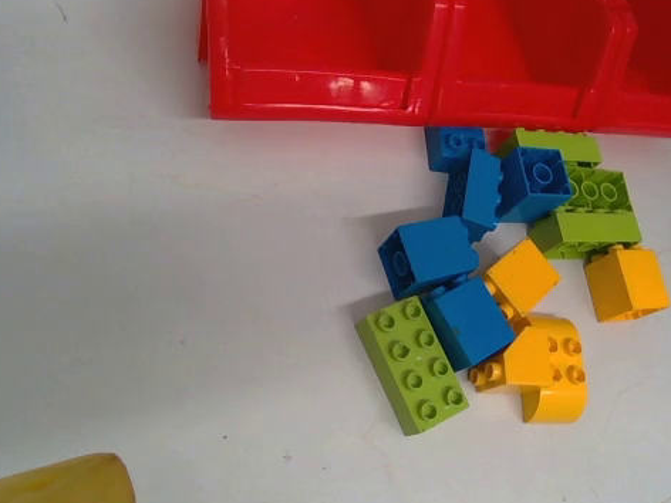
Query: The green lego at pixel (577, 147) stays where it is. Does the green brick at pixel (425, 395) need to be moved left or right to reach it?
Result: right
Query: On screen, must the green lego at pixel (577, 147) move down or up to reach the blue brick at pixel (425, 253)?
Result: down
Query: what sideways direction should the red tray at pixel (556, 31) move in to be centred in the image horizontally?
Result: left
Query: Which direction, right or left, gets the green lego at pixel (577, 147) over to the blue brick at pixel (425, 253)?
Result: left
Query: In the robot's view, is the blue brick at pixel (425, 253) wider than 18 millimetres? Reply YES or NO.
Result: YES
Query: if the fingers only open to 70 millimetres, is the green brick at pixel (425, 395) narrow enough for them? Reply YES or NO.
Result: YES
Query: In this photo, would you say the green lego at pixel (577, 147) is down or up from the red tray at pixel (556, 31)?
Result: down
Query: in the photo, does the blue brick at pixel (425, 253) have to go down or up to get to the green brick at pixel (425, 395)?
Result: down
